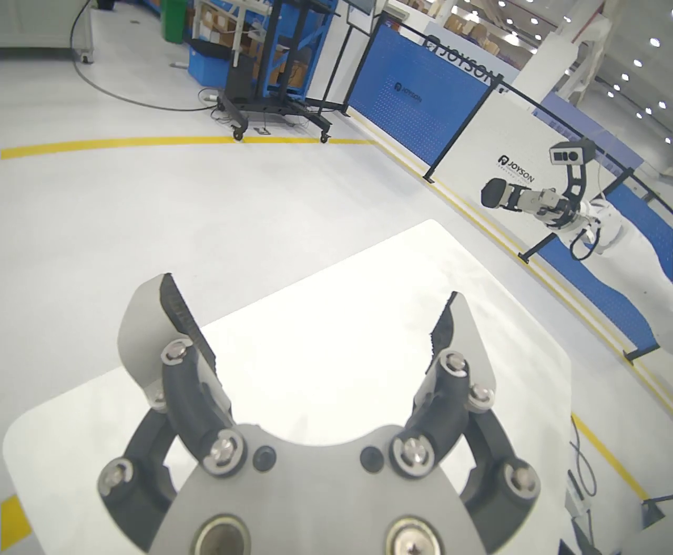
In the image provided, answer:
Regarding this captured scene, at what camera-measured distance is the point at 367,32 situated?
7.600ft

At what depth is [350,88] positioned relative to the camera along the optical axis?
3296mm

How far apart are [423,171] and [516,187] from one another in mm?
3037

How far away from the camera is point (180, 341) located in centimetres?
8.5

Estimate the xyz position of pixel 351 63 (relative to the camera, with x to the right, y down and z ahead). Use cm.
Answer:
(37.3, -274.2, 303.5)

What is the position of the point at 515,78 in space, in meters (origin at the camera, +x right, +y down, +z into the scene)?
(2.776, -2.925, 3.316)

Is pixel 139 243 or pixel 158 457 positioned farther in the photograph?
pixel 139 243

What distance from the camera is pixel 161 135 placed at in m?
1.574

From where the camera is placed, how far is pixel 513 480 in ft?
0.202

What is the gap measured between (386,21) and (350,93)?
0.873 meters

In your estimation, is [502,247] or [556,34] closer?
[502,247]

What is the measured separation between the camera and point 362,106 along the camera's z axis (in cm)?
331.8

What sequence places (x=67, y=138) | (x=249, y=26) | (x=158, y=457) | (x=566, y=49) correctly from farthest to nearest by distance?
(x=566, y=49) → (x=249, y=26) → (x=67, y=138) → (x=158, y=457)

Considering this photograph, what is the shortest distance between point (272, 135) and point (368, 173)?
977 mm

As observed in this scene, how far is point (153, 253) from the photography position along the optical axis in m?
1.048

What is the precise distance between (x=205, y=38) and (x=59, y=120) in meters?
2.184

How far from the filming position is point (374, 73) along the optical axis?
3.044m

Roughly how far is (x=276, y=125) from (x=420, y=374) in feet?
8.466

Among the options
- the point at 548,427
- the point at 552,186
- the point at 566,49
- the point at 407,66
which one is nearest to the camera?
the point at 548,427

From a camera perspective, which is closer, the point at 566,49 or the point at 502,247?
the point at 502,247

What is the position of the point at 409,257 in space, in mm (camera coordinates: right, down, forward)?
(217, -60, 624)

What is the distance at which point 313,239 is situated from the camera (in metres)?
1.525

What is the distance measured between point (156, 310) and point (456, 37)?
5.015 metres
